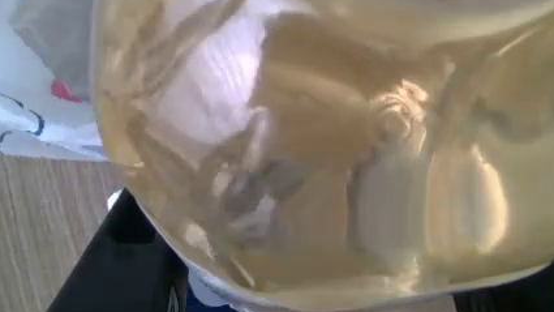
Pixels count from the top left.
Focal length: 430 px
(1) how far away is pixel 60,264 from pixel 73,219
(in cm) A rough figure will do. Don't use digits.
Solution: three centimetres
(2) Looking at this photo, what's the depth of pixel 82,187 (cm)? A rough figure will do. Don't use digits.
Solution: twenty-seven centimetres
(3) What is the distance between the camera and pixel 60,264 (cm)? A rough figure will do. Don't use digits.
Solution: twenty-five centimetres
(4) Say the depth of pixel 73,219. (in cm) A rough figure will do. Don't use digits.
Solution: twenty-six centimetres
